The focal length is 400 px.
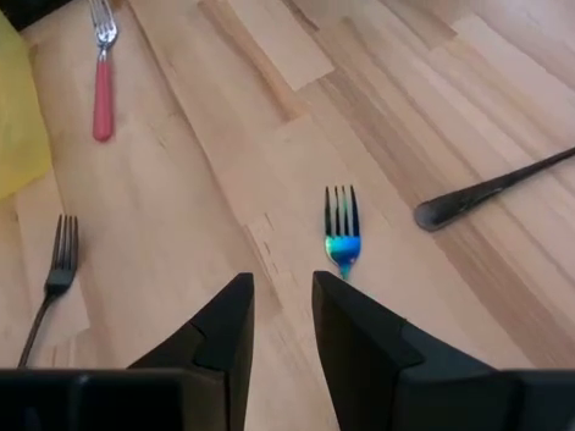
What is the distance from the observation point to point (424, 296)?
0.26m

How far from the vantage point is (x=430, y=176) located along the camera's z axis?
0.29 meters

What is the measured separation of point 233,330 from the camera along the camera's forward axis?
0.07m

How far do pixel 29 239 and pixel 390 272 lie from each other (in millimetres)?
306

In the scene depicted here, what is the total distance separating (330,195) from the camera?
0.30 meters

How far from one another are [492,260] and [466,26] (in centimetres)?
20.3

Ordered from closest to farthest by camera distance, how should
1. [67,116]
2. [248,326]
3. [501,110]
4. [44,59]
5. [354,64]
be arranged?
1. [248,326]
2. [501,110]
3. [354,64]
4. [67,116]
5. [44,59]

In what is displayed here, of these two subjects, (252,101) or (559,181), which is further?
(252,101)

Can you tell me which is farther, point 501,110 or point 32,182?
point 32,182

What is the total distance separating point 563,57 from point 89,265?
0.40m

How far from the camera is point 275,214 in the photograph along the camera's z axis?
0.995 ft

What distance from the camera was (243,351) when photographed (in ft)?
0.25

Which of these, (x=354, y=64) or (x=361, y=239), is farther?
(x=354, y=64)

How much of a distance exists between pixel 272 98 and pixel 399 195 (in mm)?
141

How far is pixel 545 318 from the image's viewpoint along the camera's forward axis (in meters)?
0.24

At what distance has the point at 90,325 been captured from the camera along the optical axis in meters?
0.29

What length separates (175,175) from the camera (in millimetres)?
335

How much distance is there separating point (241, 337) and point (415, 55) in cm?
33.2

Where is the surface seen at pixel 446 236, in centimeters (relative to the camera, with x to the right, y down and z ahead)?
(10.4, 1.4, 27.4)

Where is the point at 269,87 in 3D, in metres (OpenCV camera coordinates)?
(-0.017, -0.115, 0.356)

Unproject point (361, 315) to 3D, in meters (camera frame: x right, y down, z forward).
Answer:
(0.015, 0.020, 0.080)

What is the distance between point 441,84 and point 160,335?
288mm

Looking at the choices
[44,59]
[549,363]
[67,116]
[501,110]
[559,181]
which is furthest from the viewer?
[44,59]
